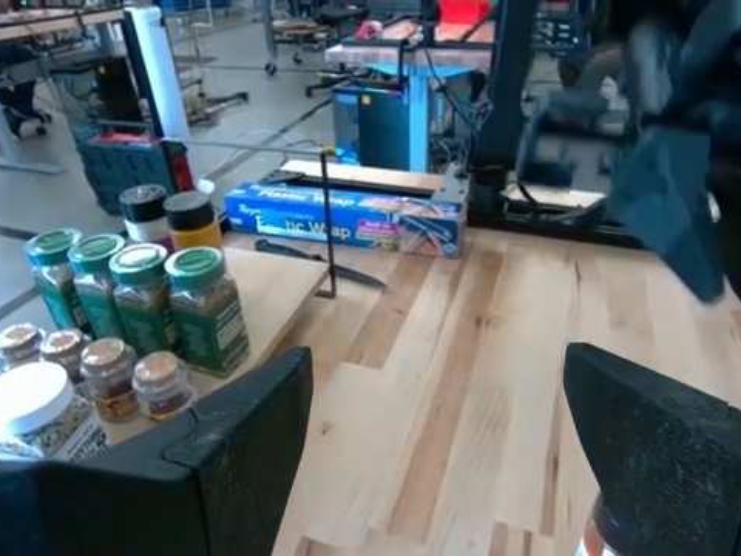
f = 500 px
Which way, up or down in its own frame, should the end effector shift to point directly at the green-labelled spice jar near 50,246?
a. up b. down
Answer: b
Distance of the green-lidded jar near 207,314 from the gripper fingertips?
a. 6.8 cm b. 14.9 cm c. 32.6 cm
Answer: c
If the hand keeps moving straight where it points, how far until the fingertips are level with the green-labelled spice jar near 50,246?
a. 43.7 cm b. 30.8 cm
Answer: b
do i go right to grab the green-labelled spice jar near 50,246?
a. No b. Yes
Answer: a
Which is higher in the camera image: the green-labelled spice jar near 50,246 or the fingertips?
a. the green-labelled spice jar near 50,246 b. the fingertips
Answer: a
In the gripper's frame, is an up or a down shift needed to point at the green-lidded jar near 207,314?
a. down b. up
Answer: a
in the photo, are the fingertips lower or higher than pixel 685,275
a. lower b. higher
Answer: a
